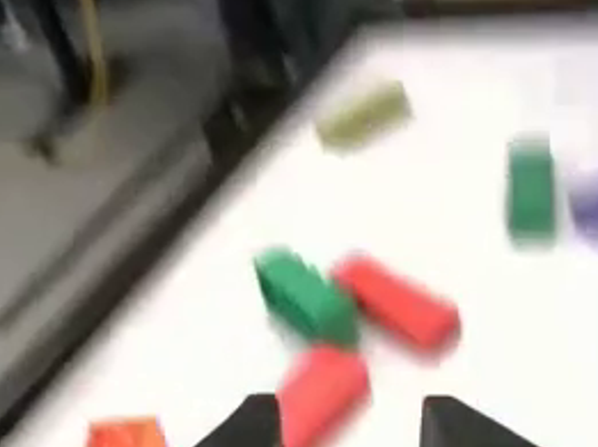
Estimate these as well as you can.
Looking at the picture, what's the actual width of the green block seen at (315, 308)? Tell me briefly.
Close to 3.3 cm.
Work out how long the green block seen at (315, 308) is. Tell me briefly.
Roughly 7.0 cm.
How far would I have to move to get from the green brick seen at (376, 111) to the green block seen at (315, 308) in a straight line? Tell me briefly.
Best guess: 24.3 cm.
